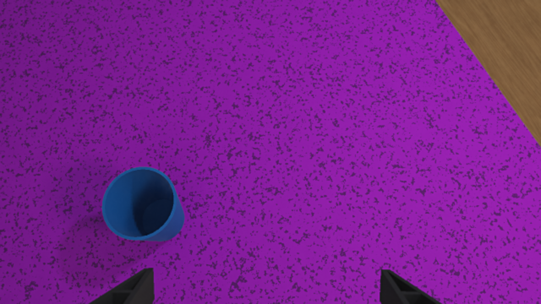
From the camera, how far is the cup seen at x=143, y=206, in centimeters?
52.3 centimeters.
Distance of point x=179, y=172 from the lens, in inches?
21.7 inches.
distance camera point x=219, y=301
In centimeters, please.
49.7 centimeters.
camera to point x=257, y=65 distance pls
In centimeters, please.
60.0 centimeters.
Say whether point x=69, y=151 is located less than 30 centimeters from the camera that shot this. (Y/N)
N.
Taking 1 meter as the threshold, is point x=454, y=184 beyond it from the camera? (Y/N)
N.
